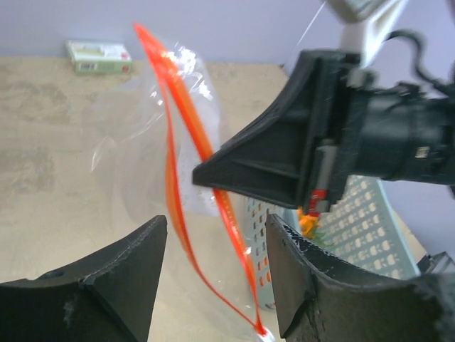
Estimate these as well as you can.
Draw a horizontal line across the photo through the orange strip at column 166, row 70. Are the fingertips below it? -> Yes.
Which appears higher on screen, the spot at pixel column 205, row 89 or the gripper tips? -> In the image, the spot at pixel column 205, row 89 appears higher than the gripper tips.
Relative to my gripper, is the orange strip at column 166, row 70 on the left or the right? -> Left, that's it.
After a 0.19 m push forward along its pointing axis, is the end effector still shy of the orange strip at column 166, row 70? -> no
